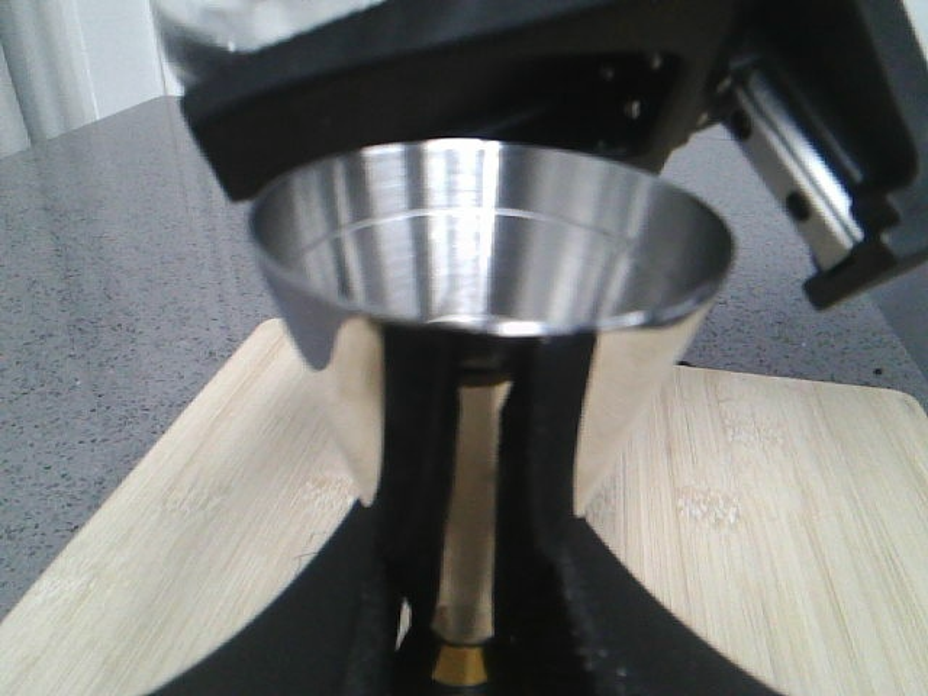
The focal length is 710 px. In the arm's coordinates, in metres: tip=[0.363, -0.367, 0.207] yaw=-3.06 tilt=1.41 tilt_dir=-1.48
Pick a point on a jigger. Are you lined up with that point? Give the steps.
Jigger: pixel (490, 300)
Where the gripper would land if it went straight down: (462, 522)
Offset right in the image ≈ 0.004 m
Offset up in the image ≈ 0.002 m
Image right, in the arm's axes = (cos(yaw), sin(yaw)) = (cos(-3.06), sin(-3.06)) = (-0.997, -0.082)
Image up, in the arm's axes = (-sin(yaw), cos(yaw)) = (0.082, -0.997)
Move = offset right × image right + offset up × image up = 0.004 × (-0.997, -0.082) + 0.002 × (0.082, -0.997) = (-0.004, -0.002) m
Target = tip + move = (0.363, -0.367) + (-0.004, -0.002) = (0.359, -0.369) m
Distance to move = √((-0.004)² + (-0.002)²) = 0.004 m
Lined up (within 0.02 m)? 0.004 < 0.02, so yes
